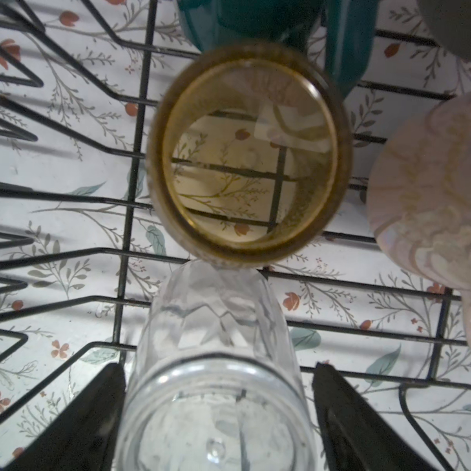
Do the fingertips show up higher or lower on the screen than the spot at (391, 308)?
lower

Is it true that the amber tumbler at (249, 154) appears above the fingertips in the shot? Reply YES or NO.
YES

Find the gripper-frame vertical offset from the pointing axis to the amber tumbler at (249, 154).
5.4 cm up

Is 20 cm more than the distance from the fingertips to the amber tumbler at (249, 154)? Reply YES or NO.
YES

